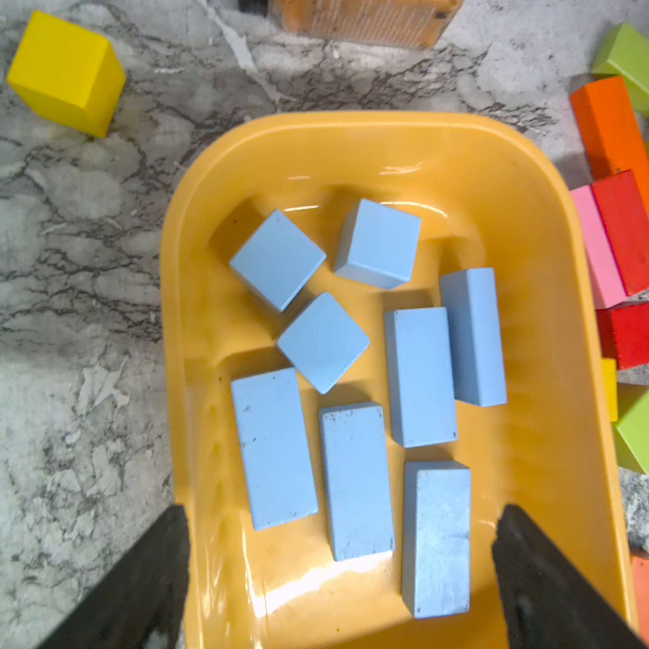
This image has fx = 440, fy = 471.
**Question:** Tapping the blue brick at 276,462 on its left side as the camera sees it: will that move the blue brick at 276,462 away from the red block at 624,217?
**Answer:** no

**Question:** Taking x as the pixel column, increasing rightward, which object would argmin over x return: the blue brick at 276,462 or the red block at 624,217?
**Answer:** the blue brick

